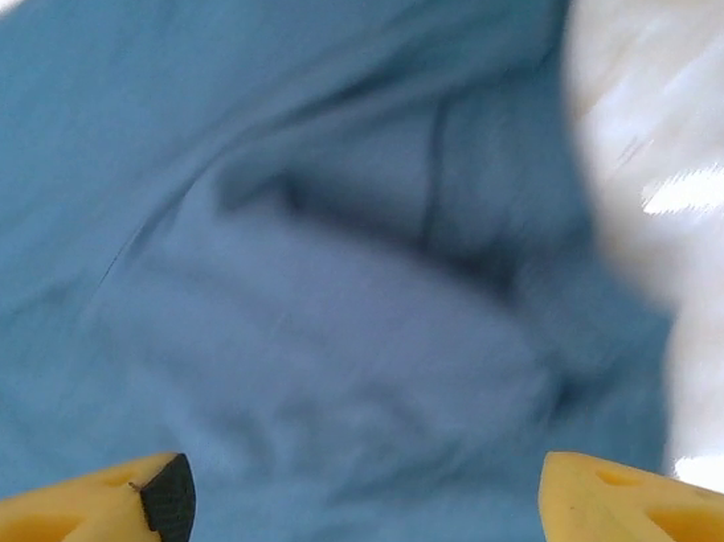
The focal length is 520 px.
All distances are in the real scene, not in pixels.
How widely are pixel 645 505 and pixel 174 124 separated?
0.665 feet

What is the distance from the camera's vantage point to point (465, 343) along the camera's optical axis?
181mm

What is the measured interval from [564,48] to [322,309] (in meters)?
0.120

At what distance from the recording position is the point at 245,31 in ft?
0.628

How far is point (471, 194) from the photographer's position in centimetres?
17.2

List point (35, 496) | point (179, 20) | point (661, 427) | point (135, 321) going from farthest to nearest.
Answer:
point (135, 321)
point (179, 20)
point (661, 427)
point (35, 496)

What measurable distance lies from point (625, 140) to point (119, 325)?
0.717 feet

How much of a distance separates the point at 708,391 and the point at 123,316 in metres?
0.231

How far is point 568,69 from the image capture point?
155 millimetres

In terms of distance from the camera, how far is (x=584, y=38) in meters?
0.152

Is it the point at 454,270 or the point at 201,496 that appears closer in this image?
the point at 454,270

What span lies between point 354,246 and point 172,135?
0.089 metres

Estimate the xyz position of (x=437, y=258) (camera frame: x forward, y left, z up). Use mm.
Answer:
(180, -26, 4)

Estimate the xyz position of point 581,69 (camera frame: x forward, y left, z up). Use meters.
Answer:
(0.154, -0.065, 0.060)

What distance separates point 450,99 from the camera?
16.9cm

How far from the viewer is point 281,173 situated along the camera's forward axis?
0.196 metres

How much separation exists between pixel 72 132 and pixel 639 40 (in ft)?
0.732

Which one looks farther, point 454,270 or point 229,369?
point 229,369

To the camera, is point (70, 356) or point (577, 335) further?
point (70, 356)

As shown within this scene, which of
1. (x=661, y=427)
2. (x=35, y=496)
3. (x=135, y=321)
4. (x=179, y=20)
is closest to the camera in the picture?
(x=35, y=496)

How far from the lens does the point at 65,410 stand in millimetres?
265

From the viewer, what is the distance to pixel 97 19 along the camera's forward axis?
21.5cm

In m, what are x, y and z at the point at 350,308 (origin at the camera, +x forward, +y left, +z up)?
(0.195, 0.004, -0.014)
